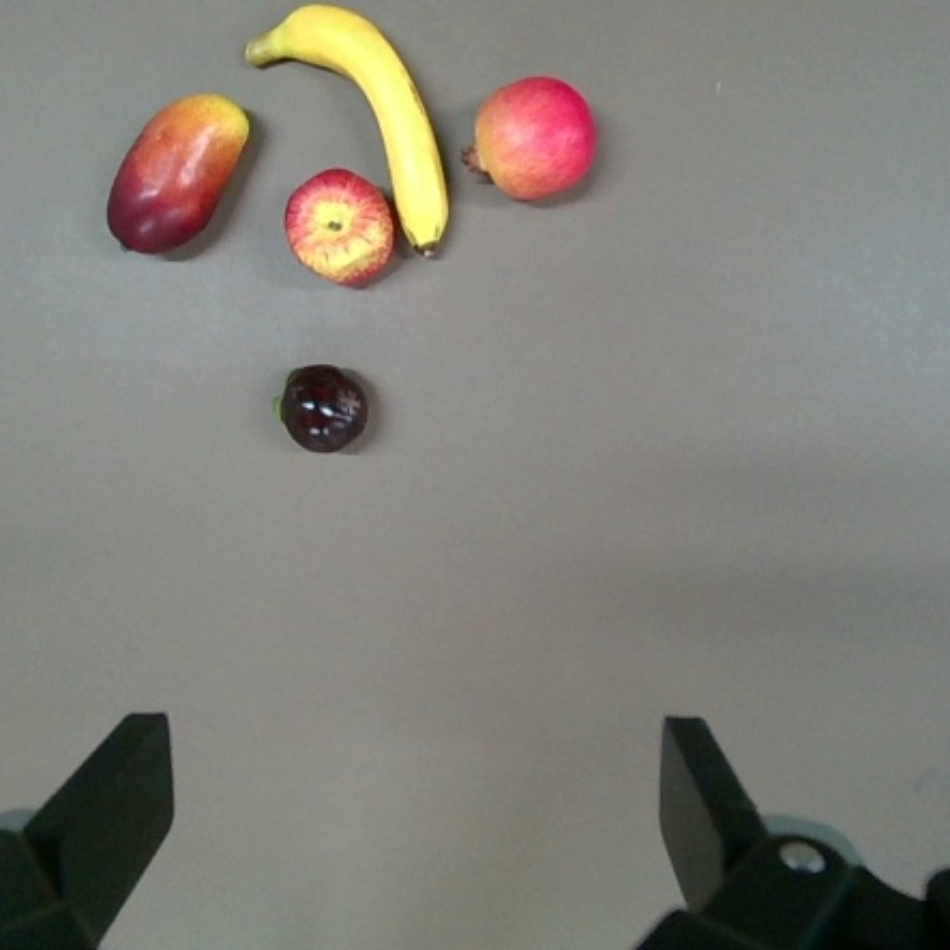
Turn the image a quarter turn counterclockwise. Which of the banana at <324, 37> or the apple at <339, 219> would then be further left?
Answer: the banana
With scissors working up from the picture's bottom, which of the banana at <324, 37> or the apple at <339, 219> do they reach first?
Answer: the apple
